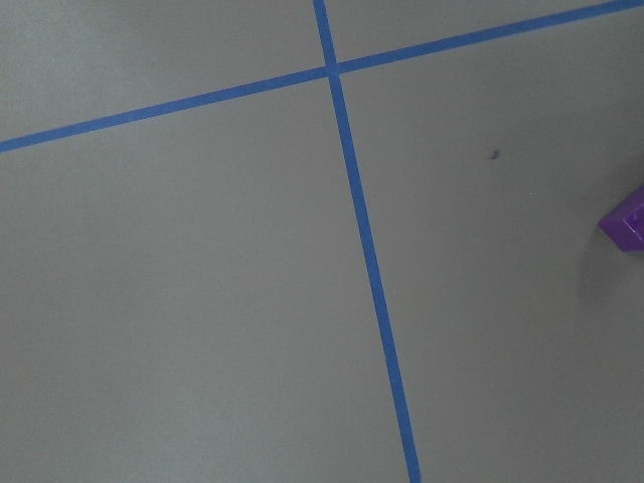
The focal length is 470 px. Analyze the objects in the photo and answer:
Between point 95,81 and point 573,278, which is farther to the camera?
point 95,81

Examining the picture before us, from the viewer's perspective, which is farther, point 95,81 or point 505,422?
point 95,81

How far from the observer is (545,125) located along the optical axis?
39.6cm

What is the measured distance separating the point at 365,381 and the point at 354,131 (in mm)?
216

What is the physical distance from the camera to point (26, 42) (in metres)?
0.44

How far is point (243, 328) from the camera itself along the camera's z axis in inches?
16.09

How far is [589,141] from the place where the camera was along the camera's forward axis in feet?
1.29

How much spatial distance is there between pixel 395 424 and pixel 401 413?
0.01m

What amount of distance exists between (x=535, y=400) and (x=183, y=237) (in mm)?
330

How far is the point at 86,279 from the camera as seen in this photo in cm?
42.2

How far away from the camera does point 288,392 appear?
403mm

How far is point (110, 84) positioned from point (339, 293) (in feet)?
0.93

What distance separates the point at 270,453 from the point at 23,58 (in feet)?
1.40

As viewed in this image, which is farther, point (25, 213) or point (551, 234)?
point (25, 213)

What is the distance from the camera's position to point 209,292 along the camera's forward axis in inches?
16.24

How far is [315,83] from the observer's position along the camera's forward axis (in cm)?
41.3

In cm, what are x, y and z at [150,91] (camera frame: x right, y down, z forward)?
(-15.6, -13.9, 42.5)

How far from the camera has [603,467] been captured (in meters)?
0.38

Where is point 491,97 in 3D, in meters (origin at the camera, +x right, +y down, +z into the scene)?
(0.145, -0.126, 0.400)

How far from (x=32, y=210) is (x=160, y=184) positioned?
123 mm

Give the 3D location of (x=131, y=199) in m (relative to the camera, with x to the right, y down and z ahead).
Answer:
(-0.172, -0.040, 0.422)
